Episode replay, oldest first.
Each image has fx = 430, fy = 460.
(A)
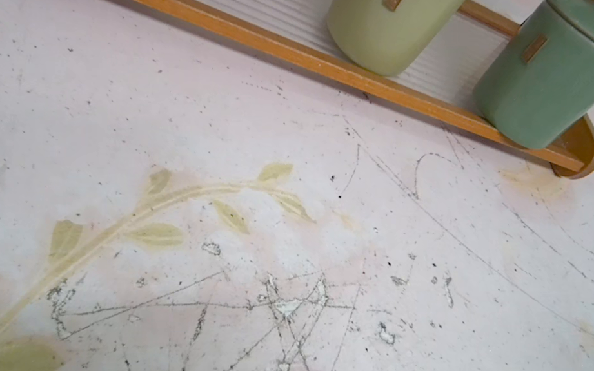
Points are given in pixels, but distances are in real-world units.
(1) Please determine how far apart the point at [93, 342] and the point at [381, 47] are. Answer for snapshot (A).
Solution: 267 millimetres.
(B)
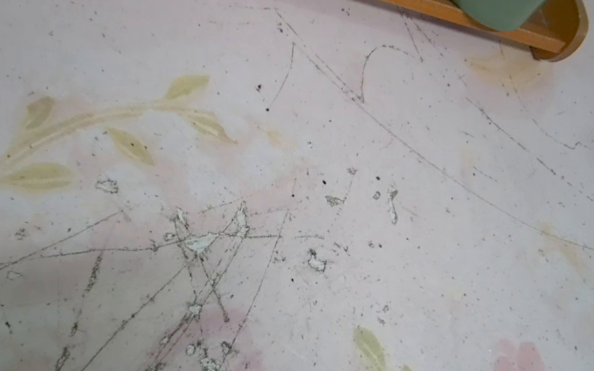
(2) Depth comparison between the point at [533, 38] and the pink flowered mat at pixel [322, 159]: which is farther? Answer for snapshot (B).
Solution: The point at [533, 38].
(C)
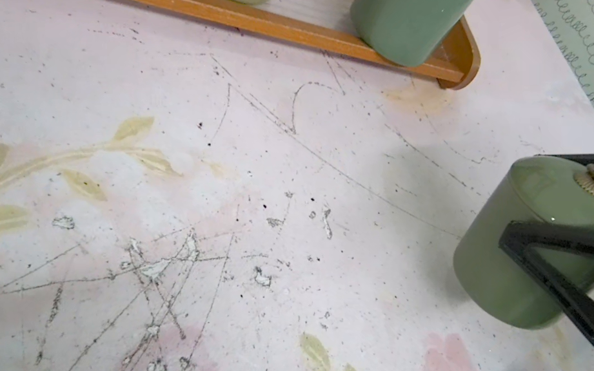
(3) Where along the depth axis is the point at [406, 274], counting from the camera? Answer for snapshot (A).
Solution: 282 millimetres.
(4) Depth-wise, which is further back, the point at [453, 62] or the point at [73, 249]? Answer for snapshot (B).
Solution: The point at [453, 62].
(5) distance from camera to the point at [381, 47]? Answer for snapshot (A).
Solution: 334 millimetres.
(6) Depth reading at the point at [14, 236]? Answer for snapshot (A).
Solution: 181 millimetres.
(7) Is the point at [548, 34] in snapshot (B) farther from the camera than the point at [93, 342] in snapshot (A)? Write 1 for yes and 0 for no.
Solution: 1
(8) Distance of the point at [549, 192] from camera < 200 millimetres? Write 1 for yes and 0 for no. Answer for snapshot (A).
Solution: 0
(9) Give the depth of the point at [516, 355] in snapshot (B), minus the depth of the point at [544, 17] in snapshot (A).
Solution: -76 millimetres.
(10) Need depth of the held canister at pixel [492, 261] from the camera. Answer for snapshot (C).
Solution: 270 millimetres.
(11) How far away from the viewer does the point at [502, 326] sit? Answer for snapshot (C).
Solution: 342 millimetres.
